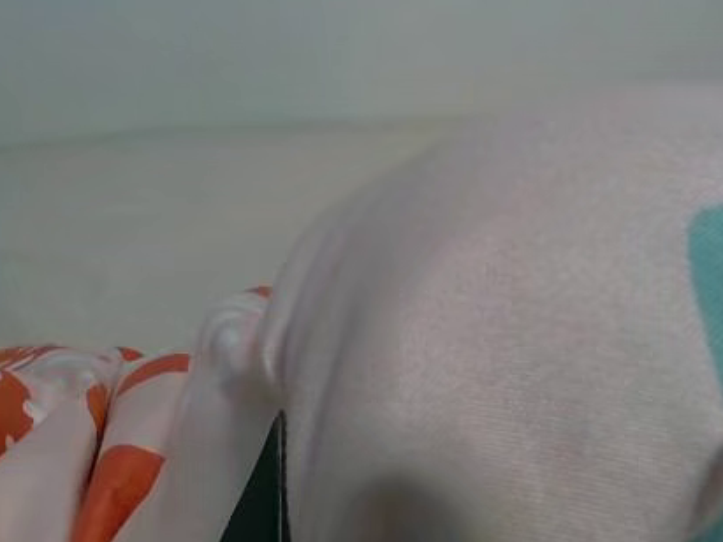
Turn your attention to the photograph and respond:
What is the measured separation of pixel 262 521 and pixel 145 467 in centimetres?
11.3

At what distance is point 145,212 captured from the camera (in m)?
0.755

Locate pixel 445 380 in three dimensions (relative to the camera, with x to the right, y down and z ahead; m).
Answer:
(0.007, 0.009, 0.061)

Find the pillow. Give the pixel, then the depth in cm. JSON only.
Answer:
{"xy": [516, 424], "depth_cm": 5.9}

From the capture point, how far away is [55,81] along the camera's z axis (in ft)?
2.669

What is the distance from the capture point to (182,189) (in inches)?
31.04

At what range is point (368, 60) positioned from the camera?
2.802ft

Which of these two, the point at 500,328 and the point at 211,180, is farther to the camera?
the point at 211,180

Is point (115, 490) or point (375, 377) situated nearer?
point (375, 377)

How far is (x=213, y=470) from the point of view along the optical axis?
0.117 metres

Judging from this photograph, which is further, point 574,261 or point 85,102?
point 85,102

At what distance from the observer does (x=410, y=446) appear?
0.196ft

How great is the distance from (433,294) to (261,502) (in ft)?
0.101

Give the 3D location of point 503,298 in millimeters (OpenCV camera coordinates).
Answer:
(12, 2, 63)

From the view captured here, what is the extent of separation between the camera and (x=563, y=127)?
0.245 feet

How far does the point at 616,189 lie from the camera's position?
6.9 centimetres

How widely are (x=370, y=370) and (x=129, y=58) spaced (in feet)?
2.728

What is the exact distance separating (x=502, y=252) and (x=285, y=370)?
0.041 m
